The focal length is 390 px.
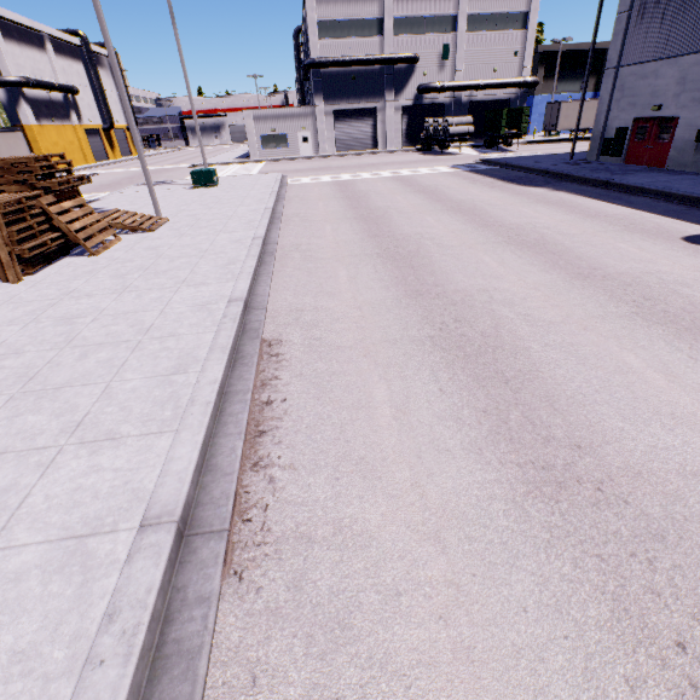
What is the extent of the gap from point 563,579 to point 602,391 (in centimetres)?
284

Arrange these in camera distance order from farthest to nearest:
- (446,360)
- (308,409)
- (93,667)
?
(446,360)
(308,409)
(93,667)

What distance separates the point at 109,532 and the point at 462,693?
9.96 feet

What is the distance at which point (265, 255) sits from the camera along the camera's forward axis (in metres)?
11.1

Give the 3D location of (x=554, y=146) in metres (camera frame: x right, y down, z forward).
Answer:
(20.50, -20.39, 37.70)

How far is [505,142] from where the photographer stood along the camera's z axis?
1596 inches

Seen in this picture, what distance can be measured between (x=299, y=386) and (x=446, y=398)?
6.80 feet

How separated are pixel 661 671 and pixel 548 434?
2207 millimetres

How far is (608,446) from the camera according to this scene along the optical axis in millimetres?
4254

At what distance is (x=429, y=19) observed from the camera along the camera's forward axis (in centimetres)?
3977

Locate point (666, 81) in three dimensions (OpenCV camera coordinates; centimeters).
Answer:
(1588, -1346, 1864)

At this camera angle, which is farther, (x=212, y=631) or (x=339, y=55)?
(x=339, y=55)

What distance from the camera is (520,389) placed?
5200 millimetres

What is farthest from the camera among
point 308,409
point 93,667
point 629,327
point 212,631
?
point 629,327

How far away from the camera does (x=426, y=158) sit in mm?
34577

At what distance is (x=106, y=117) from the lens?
59140mm

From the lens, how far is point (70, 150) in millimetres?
51260

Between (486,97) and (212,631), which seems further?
(486,97)

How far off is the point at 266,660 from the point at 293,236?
12.0 metres

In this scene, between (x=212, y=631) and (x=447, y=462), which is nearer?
(x=212, y=631)

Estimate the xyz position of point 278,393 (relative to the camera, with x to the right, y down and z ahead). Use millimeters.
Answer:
(-999, 603, 5496)

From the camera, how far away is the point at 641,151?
68.1 ft

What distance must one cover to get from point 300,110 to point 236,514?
158 feet
